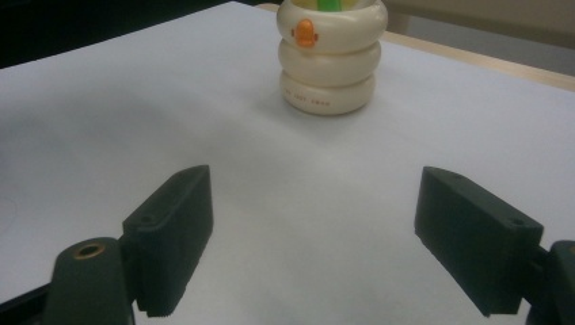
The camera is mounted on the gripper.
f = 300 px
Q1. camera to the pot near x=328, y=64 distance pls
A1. Approximately 262mm.

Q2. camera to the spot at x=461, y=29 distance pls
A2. Approximately 1677mm.

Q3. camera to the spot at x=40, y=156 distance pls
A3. Approximately 268mm.

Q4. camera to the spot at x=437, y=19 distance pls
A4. Approximately 1500mm.

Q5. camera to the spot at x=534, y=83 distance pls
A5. Approximately 349mm.

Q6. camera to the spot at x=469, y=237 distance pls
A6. Approximately 76mm.

